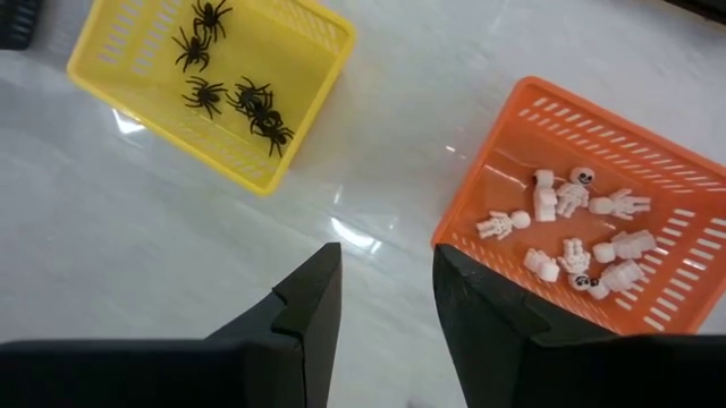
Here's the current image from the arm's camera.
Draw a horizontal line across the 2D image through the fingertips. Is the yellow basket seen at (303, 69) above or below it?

above

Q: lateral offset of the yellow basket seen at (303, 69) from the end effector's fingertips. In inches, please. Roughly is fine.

left: 2 inches

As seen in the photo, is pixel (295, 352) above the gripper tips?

no

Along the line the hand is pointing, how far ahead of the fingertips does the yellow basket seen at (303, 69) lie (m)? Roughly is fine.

0.18 meters

